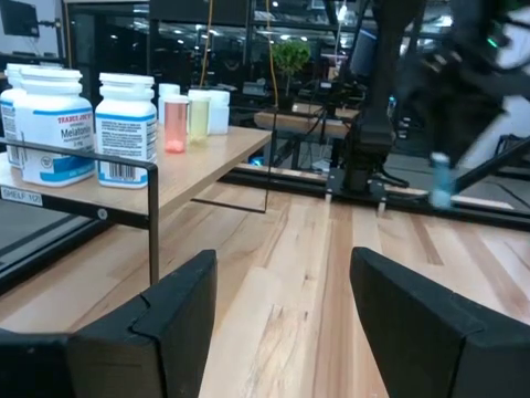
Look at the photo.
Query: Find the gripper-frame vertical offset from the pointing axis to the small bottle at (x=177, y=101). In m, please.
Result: 0.027 metres up.
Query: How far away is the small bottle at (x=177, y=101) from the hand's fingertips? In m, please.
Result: 0.315 metres.
